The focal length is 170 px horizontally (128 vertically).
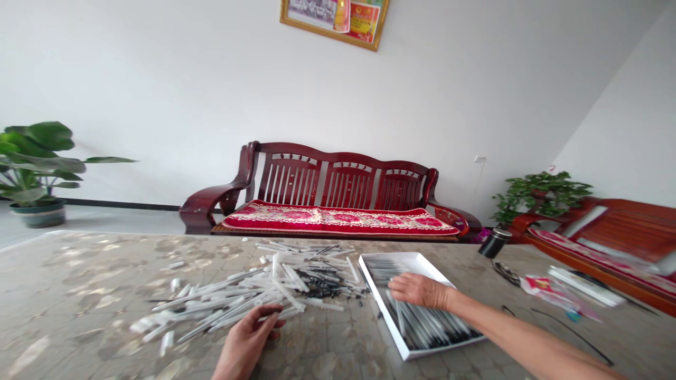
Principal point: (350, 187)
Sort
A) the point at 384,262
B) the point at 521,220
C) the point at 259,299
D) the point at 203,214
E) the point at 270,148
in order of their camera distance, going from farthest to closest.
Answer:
the point at 521,220 > the point at 270,148 > the point at 203,214 > the point at 384,262 > the point at 259,299

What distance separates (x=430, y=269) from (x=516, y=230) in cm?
190.8

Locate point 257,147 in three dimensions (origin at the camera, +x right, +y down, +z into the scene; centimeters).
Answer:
(-70.7, -40.2, 125.9)

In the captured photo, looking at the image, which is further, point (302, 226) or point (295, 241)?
point (302, 226)

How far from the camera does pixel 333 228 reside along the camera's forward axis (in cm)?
100.5

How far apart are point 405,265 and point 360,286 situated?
19.0 centimetres

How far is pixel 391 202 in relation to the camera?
5.230ft

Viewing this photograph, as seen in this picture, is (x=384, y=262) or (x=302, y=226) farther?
(x=302, y=226)

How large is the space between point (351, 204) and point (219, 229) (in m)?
0.949

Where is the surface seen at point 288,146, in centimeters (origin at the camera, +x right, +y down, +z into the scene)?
(-49.1, -44.0, 131.8)

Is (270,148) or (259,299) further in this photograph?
(270,148)

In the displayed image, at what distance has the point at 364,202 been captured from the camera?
1.517 meters

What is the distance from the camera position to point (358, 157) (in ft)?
4.728

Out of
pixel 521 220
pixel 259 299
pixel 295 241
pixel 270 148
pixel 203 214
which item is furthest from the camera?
pixel 521 220

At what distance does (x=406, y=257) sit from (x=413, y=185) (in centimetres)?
114.3

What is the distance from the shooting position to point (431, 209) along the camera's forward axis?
1613mm

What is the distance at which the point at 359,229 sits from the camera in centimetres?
104.3

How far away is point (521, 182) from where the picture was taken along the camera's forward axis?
6.165 ft

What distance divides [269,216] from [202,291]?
0.680 metres

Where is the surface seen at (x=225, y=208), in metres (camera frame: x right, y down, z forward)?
(-0.765, 0.166, 1.017)

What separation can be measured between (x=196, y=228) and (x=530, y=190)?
2941mm

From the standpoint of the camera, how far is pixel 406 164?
1592 millimetres

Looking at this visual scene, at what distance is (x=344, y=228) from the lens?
1.013m
